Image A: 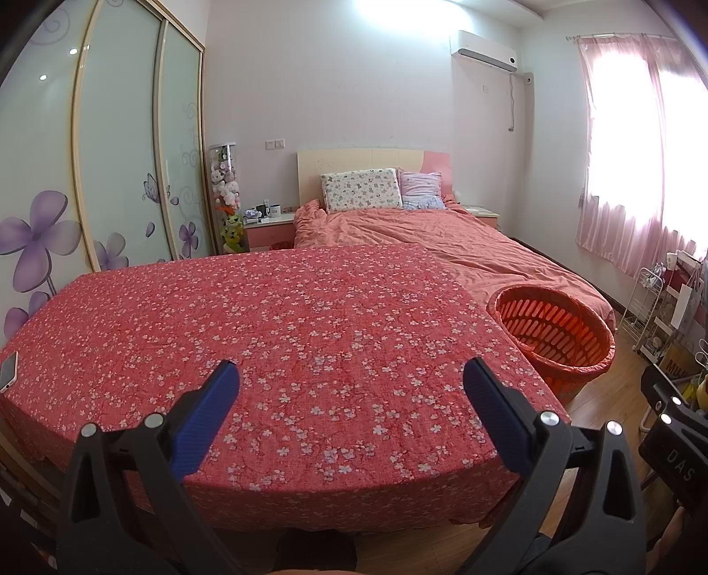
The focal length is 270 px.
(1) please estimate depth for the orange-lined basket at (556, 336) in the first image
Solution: around 0.48 metres
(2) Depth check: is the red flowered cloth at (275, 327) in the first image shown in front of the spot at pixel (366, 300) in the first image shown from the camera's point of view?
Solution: yes
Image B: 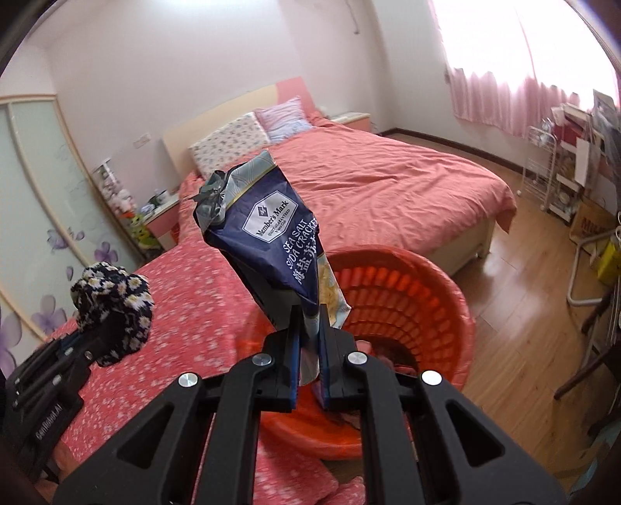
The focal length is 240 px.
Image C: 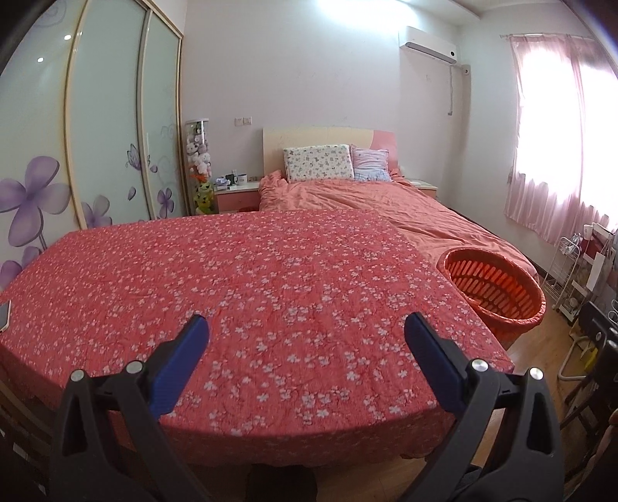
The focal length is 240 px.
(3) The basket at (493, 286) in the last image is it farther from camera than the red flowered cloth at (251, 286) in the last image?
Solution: yes
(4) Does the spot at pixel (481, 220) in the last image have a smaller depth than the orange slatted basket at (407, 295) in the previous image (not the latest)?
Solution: no
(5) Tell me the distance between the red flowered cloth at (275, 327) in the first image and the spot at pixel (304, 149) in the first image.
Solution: around 2.20 metres
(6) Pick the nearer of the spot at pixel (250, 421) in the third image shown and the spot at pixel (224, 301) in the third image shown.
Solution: the spot at pixel (250, 421) in the third image shown
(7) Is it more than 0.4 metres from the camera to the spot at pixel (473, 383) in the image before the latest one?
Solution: yes
